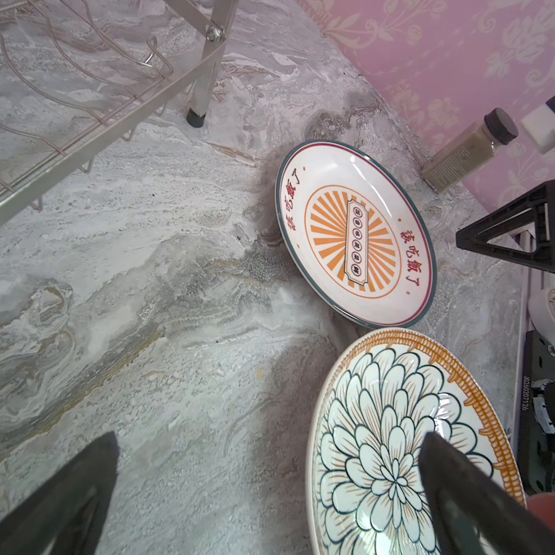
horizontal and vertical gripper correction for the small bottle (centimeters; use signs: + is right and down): (26.3, -3.6)
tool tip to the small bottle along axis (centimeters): 35.9
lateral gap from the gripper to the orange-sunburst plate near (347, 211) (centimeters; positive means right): 9.1
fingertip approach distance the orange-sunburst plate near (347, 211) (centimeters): 27.1
